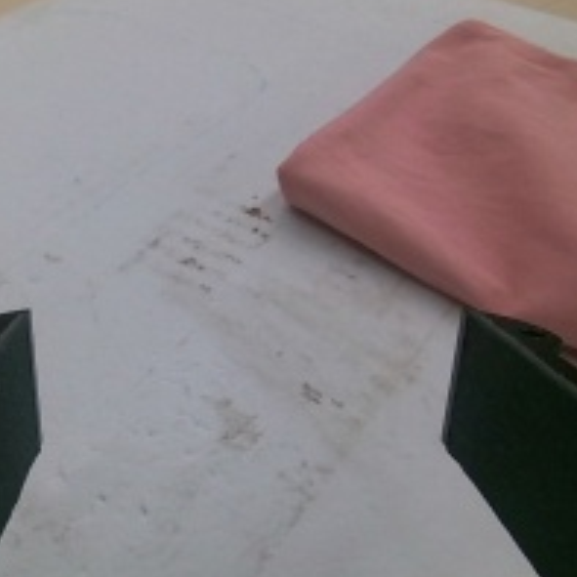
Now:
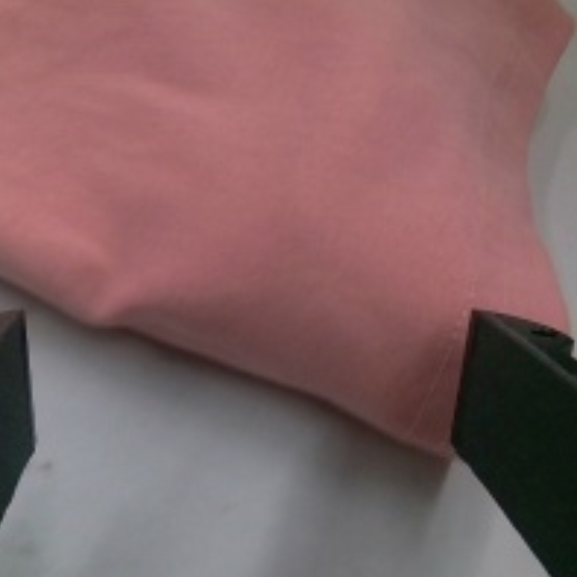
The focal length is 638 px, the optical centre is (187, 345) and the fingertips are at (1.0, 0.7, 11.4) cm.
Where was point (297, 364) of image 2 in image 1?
out of view
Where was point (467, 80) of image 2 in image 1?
out of view
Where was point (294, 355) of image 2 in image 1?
out of view
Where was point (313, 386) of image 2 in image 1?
out of view
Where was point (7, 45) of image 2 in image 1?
[446, 177]
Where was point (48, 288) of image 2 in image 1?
[476, 300]
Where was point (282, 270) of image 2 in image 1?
out of view
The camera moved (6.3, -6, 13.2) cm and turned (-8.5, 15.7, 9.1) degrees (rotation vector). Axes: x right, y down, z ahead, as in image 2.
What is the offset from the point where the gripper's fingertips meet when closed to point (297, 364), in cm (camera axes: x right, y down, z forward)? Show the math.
Same point in image 1: out of view, so can't triangulate
Depth by eye ~ 12.4 cm
Right of the camera = (x - centre x) * depth / focal length = (297 - 187) * 12.4 / 638 = 2.1 cm
Down from the camera = (y - centre y) * depth / focal length = (364 - 345) * 12.4 / 638 = 0.4 cm
From the fingertips = (right, down, depth) - fingertips = (2.1, 0.4, 12.4) - (1.0, 0.7, 11.4) = (1.1, -0.3, 1.0) cm
Between the fingers? maybe
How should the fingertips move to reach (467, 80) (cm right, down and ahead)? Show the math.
Same point in image 1: out of view, so can't triangulate
Depth by eye ~ 15.9 cm
Right of the camera = (x - centre x) * depth / focal length = (467 - 187) * 15.9 / 638 = 7.0 cm
Down from the camera = (y - centre y) * depth / focal length = (80 - 345) * 15.9 / 638 = -6.6 cm
From the fingertips = (right, down, depth) - fingertips = (7.0, -6.6, 15.9) - (1.0, 0.7, 11.4) = (6.0, -7.3, 4.5) cm
Between the fingers? no
